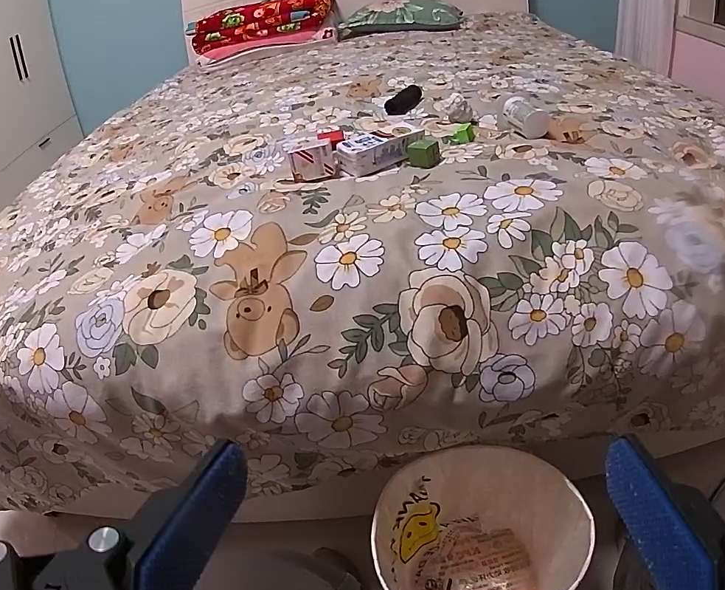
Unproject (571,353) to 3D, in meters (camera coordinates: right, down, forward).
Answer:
(0.182, 0.050, 0.363)

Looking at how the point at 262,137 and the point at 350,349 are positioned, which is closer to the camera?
the point at 350,349

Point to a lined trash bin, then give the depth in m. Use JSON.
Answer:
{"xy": [482, 554], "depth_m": 0.645}

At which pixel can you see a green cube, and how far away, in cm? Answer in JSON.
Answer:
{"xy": [423, 152], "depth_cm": 56.4}

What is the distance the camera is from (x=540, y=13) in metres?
1.961

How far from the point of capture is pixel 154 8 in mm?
1954

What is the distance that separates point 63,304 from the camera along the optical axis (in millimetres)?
426

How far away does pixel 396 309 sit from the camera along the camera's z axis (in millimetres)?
383

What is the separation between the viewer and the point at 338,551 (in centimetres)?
67.5

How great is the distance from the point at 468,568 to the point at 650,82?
1.164 meters

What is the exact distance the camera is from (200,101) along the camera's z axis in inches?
50.21

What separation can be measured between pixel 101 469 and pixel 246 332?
1.015 feet

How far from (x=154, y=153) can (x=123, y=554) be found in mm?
958

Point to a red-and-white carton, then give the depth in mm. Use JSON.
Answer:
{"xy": [308, 160], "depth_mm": 574}

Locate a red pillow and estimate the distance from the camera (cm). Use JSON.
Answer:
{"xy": [262, 22], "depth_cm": 164.3}

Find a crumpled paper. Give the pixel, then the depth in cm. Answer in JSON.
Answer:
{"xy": [458, 107], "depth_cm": 67.5}

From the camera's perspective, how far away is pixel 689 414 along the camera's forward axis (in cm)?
43.2

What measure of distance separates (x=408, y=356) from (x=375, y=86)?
2.562 ft

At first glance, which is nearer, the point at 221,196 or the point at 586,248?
the point at 586,248

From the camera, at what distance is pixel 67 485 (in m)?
0.513

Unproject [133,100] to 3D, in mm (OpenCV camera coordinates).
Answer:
(-1403, -1151, 2280)

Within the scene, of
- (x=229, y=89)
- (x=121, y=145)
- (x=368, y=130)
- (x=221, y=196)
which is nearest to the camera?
(x=221, y=196)

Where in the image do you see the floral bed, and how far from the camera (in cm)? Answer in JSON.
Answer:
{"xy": [351, 283], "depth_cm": 39.5}
